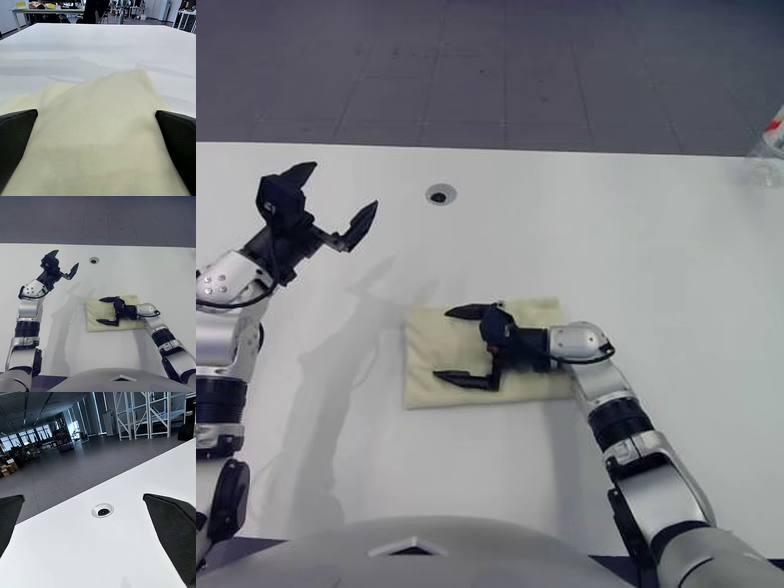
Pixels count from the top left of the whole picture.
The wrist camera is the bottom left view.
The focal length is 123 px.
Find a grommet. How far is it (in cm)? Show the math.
Location: (102, 511)
Edge pixels: (92, 510), (113, 510)
Span in the image = 113 - 92 = 21 px
Physical span ~ 6.7 cm
Depth = focal length * physical span / span in the image = 123 * 6.7 / 21 = 39.2 cm
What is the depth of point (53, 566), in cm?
25.0
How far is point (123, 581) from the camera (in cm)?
19.1
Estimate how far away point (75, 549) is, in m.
0.27
